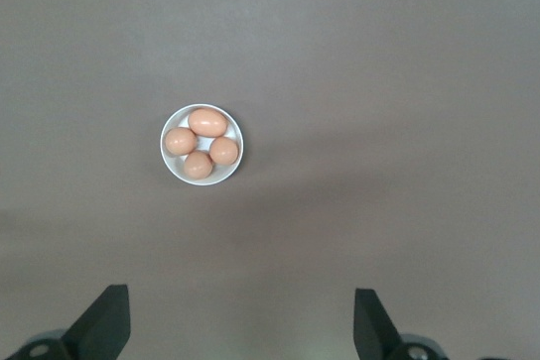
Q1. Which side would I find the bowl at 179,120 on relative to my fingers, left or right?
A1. Left

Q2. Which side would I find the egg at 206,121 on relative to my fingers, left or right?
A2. Left

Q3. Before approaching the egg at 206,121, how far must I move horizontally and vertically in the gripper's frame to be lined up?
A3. Left by 0.076 m, up by 0.066 m

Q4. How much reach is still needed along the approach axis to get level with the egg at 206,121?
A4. Around 0.398 m

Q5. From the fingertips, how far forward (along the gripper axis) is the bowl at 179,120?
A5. Around 0.421 m

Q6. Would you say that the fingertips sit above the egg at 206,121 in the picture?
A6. No

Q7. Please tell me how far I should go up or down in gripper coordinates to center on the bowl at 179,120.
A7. Up by 0.067 m

